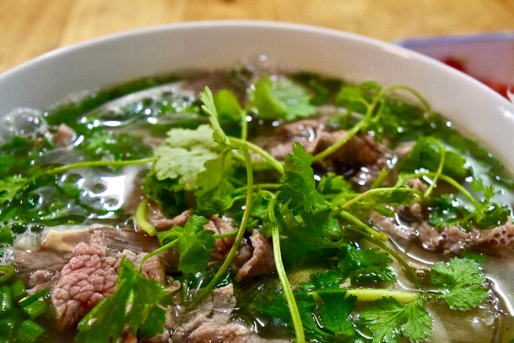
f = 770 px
lens-to-cilantro stem at (296, 329) distance (m)	0.22
distance from camera to the green leaf garnish at (120, 313) (m)	0.22
the cilantro leaf at (304, 209) depth value (m)	0.25
